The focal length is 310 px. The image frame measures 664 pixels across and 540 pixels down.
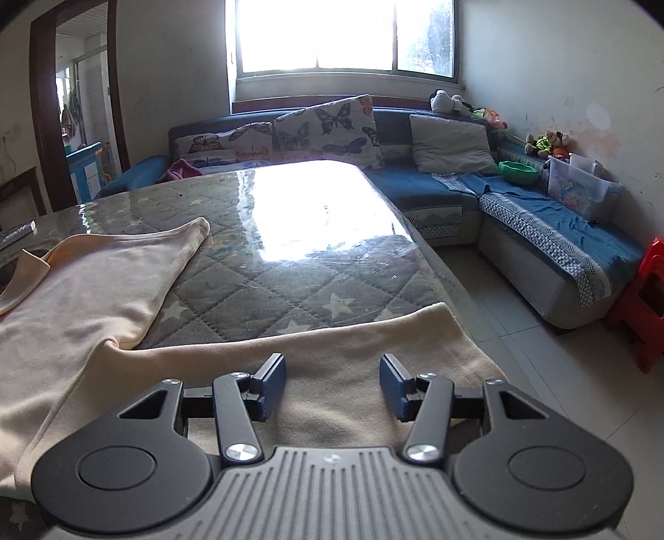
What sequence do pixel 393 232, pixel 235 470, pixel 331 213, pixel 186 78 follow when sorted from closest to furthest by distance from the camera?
pixel 235 470 < pixel 393 232 < pixel 331 213 < pixel 186 78

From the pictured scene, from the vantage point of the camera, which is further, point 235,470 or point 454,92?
point 454,92

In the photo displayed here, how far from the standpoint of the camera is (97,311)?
205mm

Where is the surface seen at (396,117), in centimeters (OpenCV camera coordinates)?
(41.6, -111.8, 176.5)

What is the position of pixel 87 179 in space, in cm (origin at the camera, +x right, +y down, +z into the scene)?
(-261.3, -116.4, 233.8)

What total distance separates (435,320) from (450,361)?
29mm

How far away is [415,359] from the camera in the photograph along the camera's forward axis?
0.169 metres

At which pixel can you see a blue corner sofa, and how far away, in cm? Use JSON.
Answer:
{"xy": [519, 224], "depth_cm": 117.9}

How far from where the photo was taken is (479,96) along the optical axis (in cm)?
213.4

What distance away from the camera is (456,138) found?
1752 millimetres

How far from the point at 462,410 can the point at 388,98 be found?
258.1 centimetres

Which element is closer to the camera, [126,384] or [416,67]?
[126,384]

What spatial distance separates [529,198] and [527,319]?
2.222 feet

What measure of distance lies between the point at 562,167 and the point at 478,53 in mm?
1568

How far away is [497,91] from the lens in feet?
6.192

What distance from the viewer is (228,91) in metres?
1.599

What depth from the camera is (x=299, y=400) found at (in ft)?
0.495

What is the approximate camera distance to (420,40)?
210.6cm

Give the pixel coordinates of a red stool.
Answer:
(648, 299)
